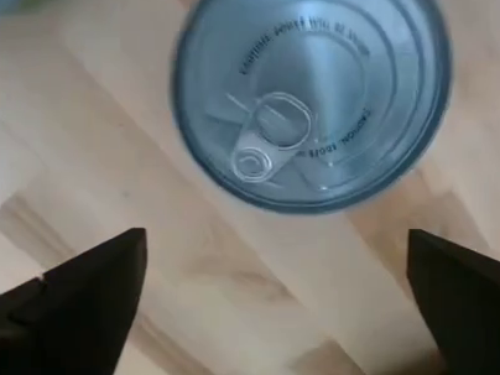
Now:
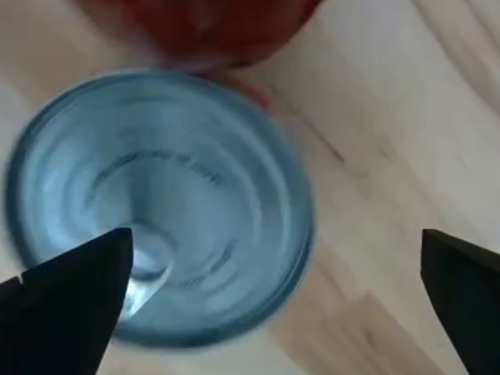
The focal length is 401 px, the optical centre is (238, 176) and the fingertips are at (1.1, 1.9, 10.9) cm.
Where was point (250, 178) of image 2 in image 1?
[397, 43]
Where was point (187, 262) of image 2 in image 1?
[323, 131]
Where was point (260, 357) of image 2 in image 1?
[339, 243]
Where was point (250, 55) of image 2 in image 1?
out of view
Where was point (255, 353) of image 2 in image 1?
[336, 241]
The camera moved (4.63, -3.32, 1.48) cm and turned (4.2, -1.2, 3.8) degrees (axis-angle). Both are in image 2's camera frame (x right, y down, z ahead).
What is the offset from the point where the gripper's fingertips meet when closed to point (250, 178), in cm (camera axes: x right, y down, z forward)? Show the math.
Match in image 1: (397, 43)
Lens distortion: small
Without the rotation = (397, 43) rotated by (-4.2, 1.2, -3.8) degrees = (395, 64)
Shift in x = 395 - 250 = 145 px
Pixels from centre = 395 - 238 = 157 px
Depth = (focal length * move right - pixels from centre * move ahead) / shift = (401 * 4.63 - 157 * 1.48) / 145 = (1856.63 - 232.36) / 145 = 1624.27 / 145 = 11.2 cm
Right of the camera = (x - centre x) * depth / focal length = (250 - 238) * 11.2 / 401 = 0.3 cm
Down from the camera = (y - centre y) * depth / focal length = (178 - 176) * 11.2 / 401 = 0.1 cm
Offset = (right, down, depth) - fingertips = (0.3, 0.1, 11.2) - (1.1, 1.9, 10.9) = (-0.8, -1.8, 0.3) cm
Would closing now pinch that exact spot? maybe
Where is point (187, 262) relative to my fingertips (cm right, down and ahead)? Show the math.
Match in image 1: (323, 131)
Lens distortion: small
Without the rotation = (323, 131) rotated by (-4.2, 1.2, -3.8) degrees = (329, 155)
Shift in x = 329 - 187 = 142 px
Pixels from centre = 329 - 238 = 91 px
Depth = (focal length * move right - pixels from centre * move ahead) / shift = (401 * 4.63 - 91 * 1.48) / 142 = (1856.63 - 134.68) / 142 = 1721.95 / 142 = 12.1 cm
Right of the camera = (x - centre x) * depth / focal length = (187 - 238) * 12.1 / 401 = -1.5 cm
Down from the camera = (y - centre y) * depth / focal length = (262 - 176) * 12.1 / 401 = 2.6 cm
Offset = (right, down, depth) - fingertips = (-1.5, 2.6, 12.1) - (1.1, 1.9, 10.9) = (-2.6, 0.7, 1.2) cm
Would closing now pinch that exact spot? maybe
